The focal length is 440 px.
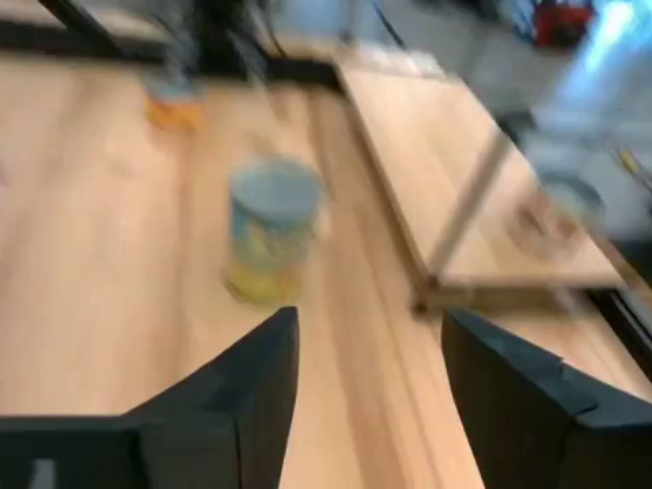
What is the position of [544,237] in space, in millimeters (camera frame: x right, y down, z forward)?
(194, -7, 384)

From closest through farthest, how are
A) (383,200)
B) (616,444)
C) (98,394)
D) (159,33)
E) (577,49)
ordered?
1. (616,444)
2. (98,394)
3. (383,200)
4. (159,33)
5. (577,49)

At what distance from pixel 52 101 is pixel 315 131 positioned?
0.985 ft

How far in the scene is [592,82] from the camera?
140.76 inches

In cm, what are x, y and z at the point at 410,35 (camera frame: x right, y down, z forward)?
(65.4, -160.3, 335.8)

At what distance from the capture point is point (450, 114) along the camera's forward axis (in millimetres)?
567

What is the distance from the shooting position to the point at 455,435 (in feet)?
1.00

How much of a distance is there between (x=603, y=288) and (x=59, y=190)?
0.52 metres

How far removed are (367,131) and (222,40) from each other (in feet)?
0.85

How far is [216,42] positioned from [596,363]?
58.2 cm

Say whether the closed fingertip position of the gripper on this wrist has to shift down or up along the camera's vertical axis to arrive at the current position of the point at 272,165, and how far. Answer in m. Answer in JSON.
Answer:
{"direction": "up", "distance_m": 0.078}

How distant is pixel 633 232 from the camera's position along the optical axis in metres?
2.06

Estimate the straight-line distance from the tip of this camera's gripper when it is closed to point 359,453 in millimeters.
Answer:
210

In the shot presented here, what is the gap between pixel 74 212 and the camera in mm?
383

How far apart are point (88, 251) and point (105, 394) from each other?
0.423ft

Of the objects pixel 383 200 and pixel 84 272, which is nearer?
pixel 84 272

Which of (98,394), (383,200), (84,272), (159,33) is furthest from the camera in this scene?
(159,33)

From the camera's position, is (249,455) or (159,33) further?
(159,33)

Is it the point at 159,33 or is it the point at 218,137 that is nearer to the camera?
the point at 218,137

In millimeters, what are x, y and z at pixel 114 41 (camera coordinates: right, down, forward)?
(-276, -265, 578)

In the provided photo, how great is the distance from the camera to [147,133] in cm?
48.7

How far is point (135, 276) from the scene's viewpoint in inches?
13.71

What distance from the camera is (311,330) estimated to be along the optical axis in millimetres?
343

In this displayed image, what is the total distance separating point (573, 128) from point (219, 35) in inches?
114.09

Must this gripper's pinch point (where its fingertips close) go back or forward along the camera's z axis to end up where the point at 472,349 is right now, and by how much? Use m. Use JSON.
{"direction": "back", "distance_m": 0.022}

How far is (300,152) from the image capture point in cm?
51.7

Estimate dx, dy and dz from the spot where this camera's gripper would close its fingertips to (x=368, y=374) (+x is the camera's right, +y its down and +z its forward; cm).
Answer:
(1.9, 7.7, 21.7)
